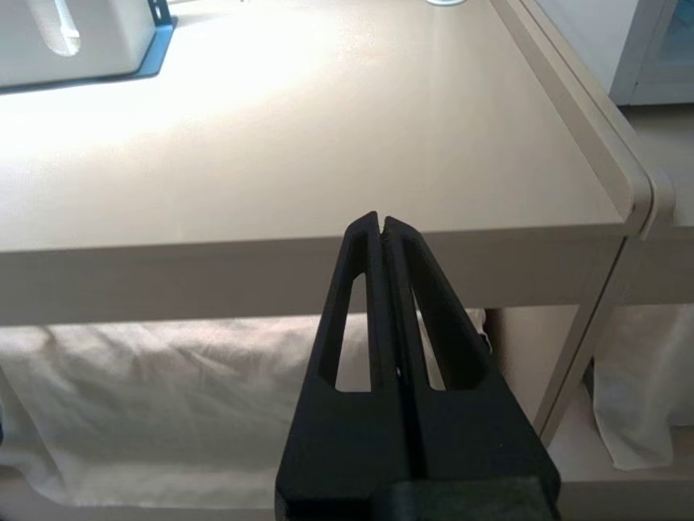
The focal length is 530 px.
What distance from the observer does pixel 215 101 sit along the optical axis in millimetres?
554

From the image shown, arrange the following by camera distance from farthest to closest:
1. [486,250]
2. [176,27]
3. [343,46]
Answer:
[176,27] > [343,46] > [486,250]

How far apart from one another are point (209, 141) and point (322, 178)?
129mm

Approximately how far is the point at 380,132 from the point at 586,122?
0.575 feet

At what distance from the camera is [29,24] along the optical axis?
21.94 inches

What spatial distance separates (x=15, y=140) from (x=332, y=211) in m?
0.351

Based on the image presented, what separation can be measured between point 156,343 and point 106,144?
320 mm

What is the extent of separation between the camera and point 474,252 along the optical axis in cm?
40.0

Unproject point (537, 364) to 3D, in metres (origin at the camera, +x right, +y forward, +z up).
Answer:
(0.211, 0.588, -0.116)

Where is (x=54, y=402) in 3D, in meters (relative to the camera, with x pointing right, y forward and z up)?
(-0.422, 0.745, -0.205)

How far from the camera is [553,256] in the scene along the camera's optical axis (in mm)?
407

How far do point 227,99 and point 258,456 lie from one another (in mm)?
497

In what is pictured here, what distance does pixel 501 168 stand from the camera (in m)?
0.436

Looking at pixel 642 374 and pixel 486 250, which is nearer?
pixel 486 250

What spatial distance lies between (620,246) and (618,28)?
0.612 feet

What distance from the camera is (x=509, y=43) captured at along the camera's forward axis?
0.614 metres

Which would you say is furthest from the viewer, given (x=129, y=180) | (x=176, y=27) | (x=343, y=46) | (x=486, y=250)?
(x=176, y=27)

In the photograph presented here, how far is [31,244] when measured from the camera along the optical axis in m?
0.400

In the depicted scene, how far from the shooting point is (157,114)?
0.537 metres

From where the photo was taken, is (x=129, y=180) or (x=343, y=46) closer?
(x=129, y=180)

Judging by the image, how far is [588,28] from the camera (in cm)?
49.9

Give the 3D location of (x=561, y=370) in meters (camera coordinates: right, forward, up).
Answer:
(0.218, 0.540, -0.112)

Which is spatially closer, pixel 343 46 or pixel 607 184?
pixel 607 184
